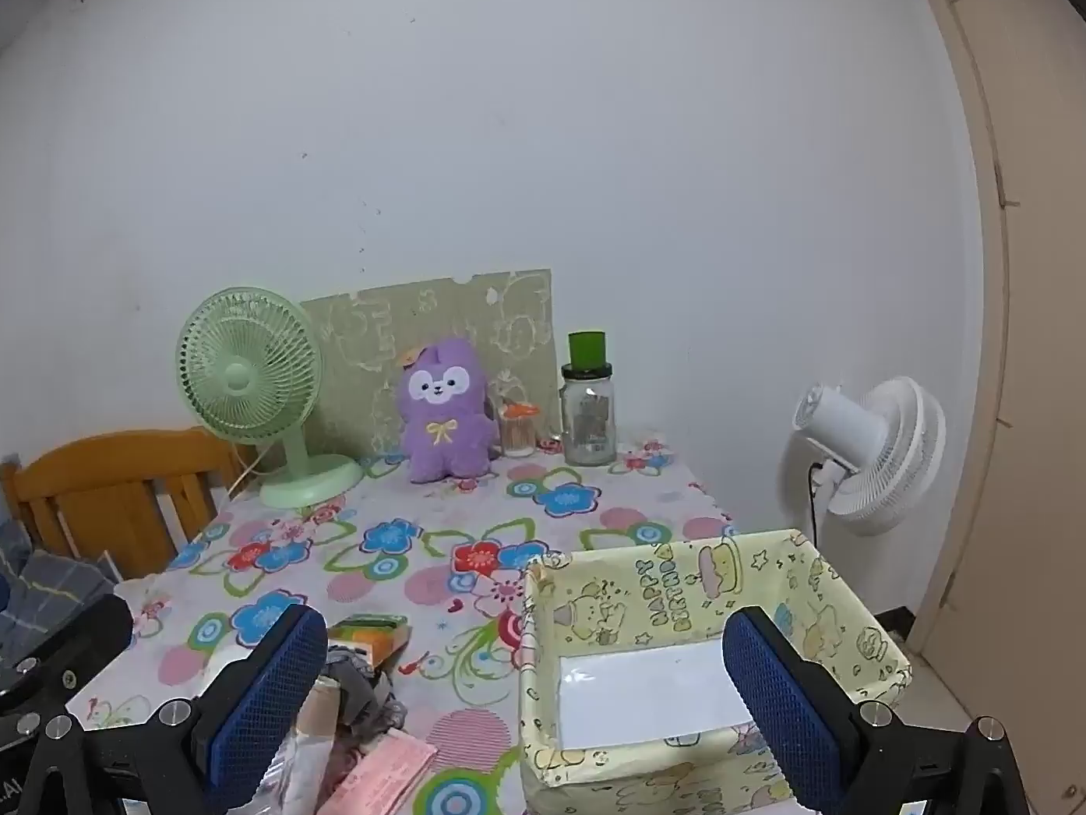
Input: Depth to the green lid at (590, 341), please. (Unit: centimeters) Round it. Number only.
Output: 63
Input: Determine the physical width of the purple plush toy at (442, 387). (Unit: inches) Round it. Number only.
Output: 5
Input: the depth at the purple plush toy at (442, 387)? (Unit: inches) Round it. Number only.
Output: 27
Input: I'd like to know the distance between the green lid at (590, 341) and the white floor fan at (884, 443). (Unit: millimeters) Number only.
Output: 517
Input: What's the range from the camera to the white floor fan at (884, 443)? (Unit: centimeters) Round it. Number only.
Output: 62
